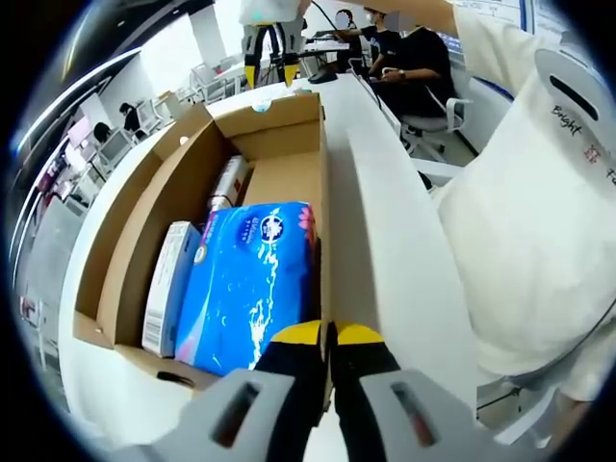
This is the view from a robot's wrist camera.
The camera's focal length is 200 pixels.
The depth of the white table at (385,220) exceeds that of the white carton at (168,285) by 8.3 cm.
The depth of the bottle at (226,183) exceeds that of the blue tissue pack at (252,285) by 10.4 cm.
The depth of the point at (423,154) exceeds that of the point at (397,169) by 105.7 cm.
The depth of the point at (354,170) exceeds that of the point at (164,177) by 7.8 cm.
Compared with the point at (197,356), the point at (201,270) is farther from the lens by 3.3 cm.
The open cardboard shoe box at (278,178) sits 25.5 cm from the camera.
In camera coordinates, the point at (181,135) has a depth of 23.6 cm.
